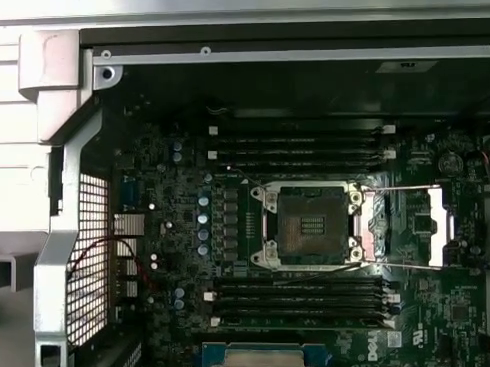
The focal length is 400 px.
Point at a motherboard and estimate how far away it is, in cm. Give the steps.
Pixel: (273, 231)
Edges: (118, 266), (484, 281)
Size in the image = sqrt((484 - 118)^2 + (281 - 266)^2) = 366 px
True size ≈ 30.3 cm
Distance = focal length * true size / size in the image = 400 * 30.3 / 366 = 33.1 cm
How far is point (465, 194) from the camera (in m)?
0.328
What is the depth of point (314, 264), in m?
0.331
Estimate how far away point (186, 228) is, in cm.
33.8
